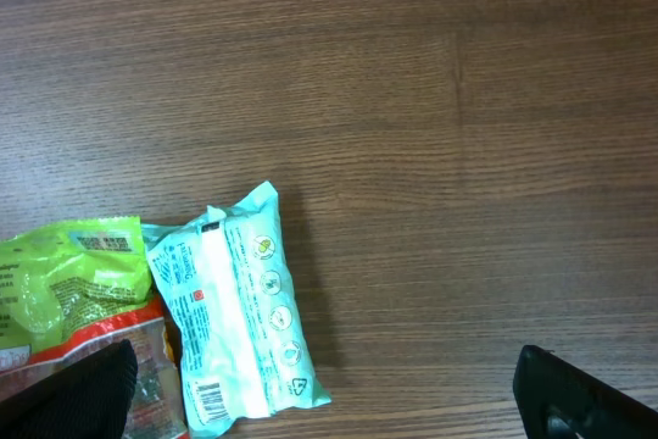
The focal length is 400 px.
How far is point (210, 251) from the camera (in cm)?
20.7
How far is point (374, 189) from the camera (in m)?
0.234
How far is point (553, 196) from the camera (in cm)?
23.1
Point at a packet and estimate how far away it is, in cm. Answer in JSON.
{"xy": [45, 296], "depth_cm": 22.5}
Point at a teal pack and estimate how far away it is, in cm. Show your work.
Location: (216, 257)
Edges: (178, 325), (293, 296)
Size in pixels = sqrt((293 - 178)**2 + (325 - 296)**2) = 119 px
Actual size ~ 6.4 cm
Depth = focal length * actual size / size in pixels = 400 * 6.4 / 119 = 21.5 cm
